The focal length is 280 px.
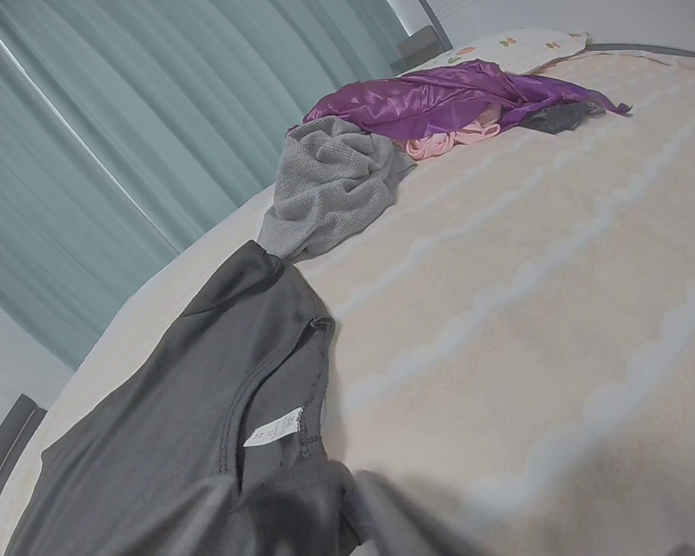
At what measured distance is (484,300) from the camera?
0.155 m

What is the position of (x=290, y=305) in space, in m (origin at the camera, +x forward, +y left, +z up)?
(0.236, 0.048, -0.023)

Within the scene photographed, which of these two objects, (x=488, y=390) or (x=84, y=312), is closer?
(x=488, y=390)

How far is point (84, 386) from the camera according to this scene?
1.495 feet

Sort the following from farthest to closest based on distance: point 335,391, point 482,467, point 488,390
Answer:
point 335,391, point 488,390, point 482,467

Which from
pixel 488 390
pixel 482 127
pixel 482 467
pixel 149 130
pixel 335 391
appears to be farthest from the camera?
pixel 149 130

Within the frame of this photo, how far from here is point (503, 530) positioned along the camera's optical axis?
0.068m

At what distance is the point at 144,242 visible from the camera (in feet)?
4.668

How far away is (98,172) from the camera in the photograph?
117.5 cm

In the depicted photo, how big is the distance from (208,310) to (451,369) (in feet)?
0.845

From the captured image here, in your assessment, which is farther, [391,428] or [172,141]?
[172,141]

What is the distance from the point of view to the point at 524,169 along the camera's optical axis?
247 mm

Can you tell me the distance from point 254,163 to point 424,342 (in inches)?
58.89

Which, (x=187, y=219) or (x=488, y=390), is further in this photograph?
(x=187, y=219)

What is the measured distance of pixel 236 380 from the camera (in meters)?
0.183

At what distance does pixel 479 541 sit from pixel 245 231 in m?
0.646

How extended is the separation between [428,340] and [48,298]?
8.203 feet

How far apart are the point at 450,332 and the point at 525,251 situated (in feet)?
0.244

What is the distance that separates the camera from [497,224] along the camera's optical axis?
20.2 cm

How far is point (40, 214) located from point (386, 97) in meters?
2.076

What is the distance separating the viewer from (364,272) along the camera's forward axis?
0.236m

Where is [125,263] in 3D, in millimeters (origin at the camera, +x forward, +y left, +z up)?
(1444, 1377, 147)

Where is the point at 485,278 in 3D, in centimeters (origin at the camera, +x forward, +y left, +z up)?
(16.7, -8.3, 0.2)
